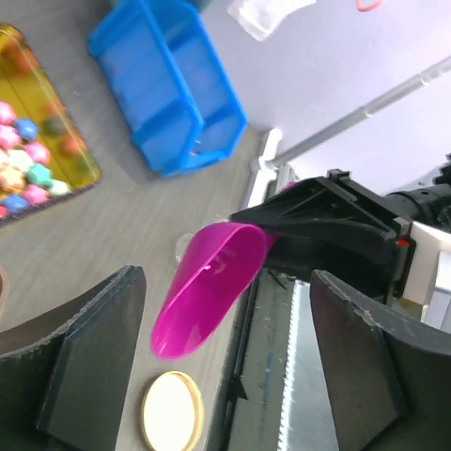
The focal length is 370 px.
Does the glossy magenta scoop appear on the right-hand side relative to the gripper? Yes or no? No
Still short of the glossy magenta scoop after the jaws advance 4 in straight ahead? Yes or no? No
